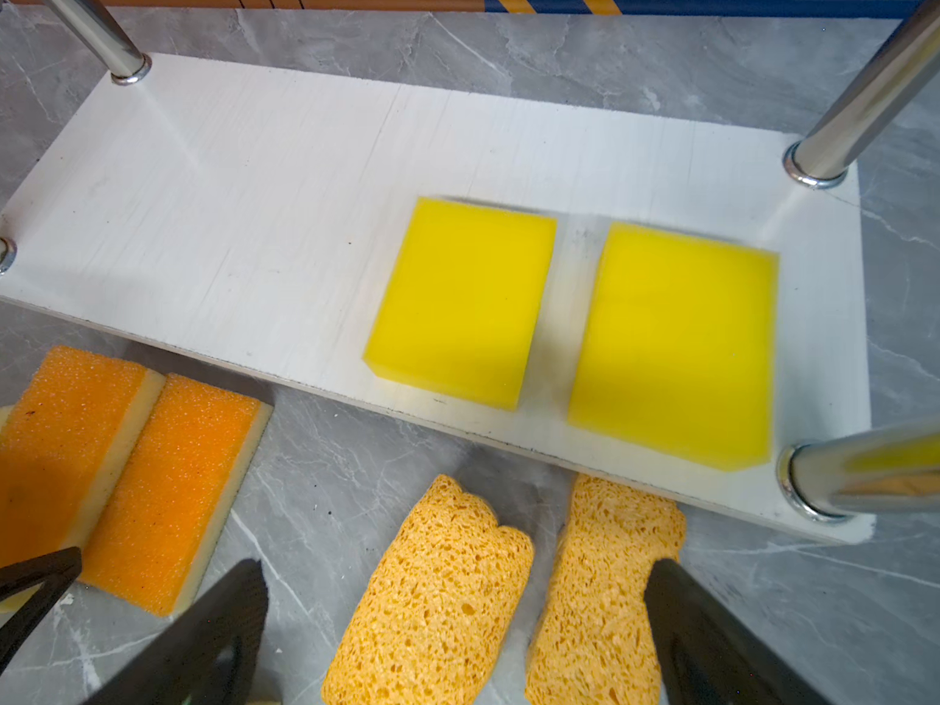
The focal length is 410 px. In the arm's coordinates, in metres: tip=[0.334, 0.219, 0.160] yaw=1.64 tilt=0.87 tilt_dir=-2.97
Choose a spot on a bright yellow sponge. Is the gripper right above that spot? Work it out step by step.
Bright yellow sponge: at (460, 305)
Spot straight below the gripper: (485, 552)
Error right in the picture ≈ -0.005 m
Error up in the picture ≈ 0.097 m
Picture right, in the arm's axes = (cos(yaw), sin(yaw)) = (cos(1.64), sin(1.64)) = (-0.069, 0.998)
Picture up, in the arm's axes = (-sin(yaw), cos(yaw)) = (-0.998, -0.069)
Move = error right × picture right + error up × picture up = -0.005 × (-0.069, 0.998) + 0.097 × (-0.998, -0.069) = (-0.096, -0.012) m
Goal = tip + move = (0.334, 0.219) + (-0.096, -0.012) = (0.238, 0.207) m
Length of the move = √((-0.096)² + (-0.012)²) = 0.097 m
Lined up (within 0.02 m)? 0.097 ≥ 0.02, so no
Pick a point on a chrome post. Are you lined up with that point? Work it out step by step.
Chrome post: at (927, 39)
Spot straight below the gripper: (485, 552)
Error right in the picture ≈ 0.181 m
Error up in the picture ≈ 0.173 m
Picture right, in the arm's axes = (cos(yaw), sin(yaw)) = (cos(1.64), sin(1.64)) = (-0.069, 0.998)
Picture up, in the arm's axes = (-sin(yaw), cos(yaw)) = (-0.998, -0.069)
Move = error right × picture right + error up × picture up = 0.181 × (-0.069, 0.998) + 0.173 × (-0.998, -0.069) = (-0.185, 0.169) m
Goal = tip + move = (0.334, 0.219) + (-0.185, 0.169) = (0.149, 0.388) m
Length of the move = √((-0.185)² + 0.169²) = 0.251 m
Lined up (within 0.02 m)? 0.251 ≥ 0.02, so no
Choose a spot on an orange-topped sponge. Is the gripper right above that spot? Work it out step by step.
Orange-topped sponge: at (152, 544)
Spot straight below the gripper: (485, 552)
Error right in the picture ≈ -0.188 m
Error up in the picture ≈ 0.003 m
Picture right, in the arm's axes = (cos(yaw), sin(yaw)) = (cos(1.64), sin(1.64)) = (-0.069, 0.998)
Picture up, in the arm's axes = (-sin(yaw), cos(yaw)) = (-0.998, -0.069)
Move = error right × picture right + error up × picture up = -0.188 × (-0.069, 0.998) + 0.003 × (-0.998, -0.069) = (0.010, -0.188) m
Goal = tip + move = (0.334, 0.219) + (0.010, -0.188) = (0.344, 0.031) m
Length of the move = √(0.010² + (-0.188)²) = 0.188 m
Lined up (within 0.02 m)? 0.188 ≥ 0.02, so no
